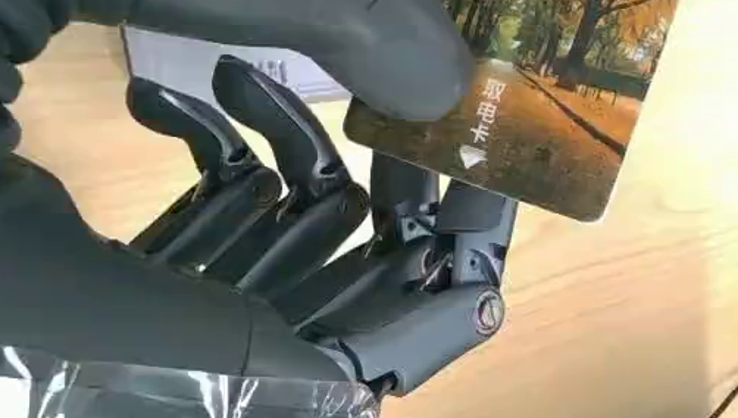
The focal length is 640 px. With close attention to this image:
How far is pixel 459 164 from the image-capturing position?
0.388 ft

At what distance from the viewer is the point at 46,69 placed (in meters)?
0.231

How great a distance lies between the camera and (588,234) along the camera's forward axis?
0.342 meters

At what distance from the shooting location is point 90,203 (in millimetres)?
251
